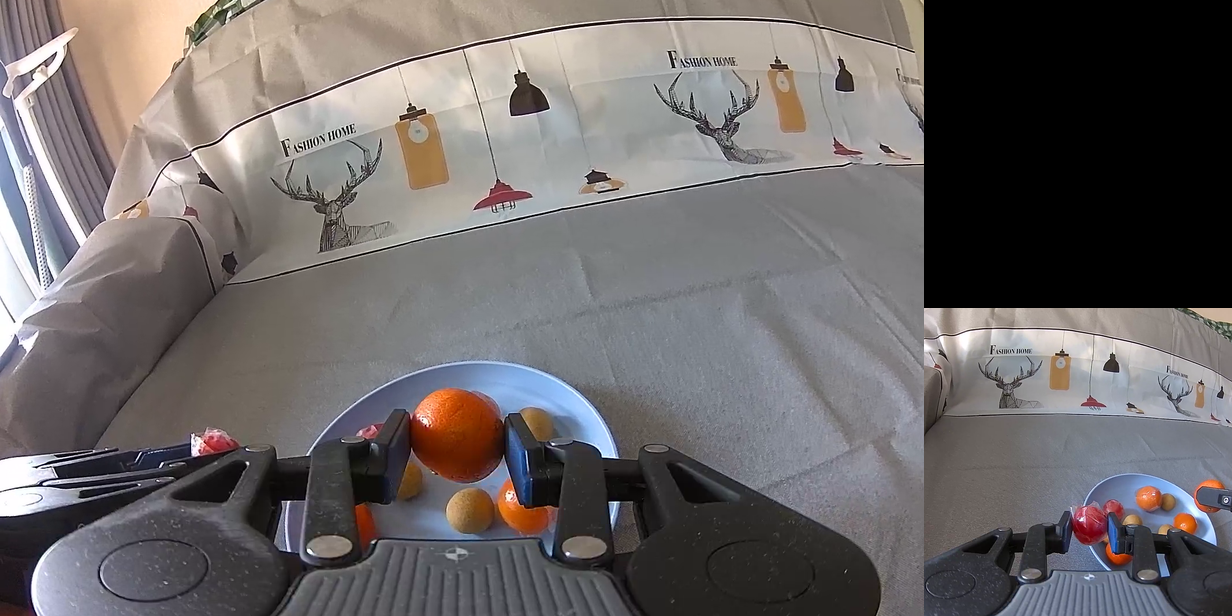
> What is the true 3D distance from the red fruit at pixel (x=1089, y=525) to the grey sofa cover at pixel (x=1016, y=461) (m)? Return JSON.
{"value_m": 0.241}
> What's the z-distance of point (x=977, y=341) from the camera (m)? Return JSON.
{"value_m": 0.441}
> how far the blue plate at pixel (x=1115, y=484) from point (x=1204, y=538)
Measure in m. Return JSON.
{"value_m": 0.163}
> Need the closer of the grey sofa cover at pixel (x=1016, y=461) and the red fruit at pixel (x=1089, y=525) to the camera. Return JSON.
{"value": "red fruit"}
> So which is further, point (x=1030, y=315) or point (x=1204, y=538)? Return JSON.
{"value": "point (x=1030, y=315)"}
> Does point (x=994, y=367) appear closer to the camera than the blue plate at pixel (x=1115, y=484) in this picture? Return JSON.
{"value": false}
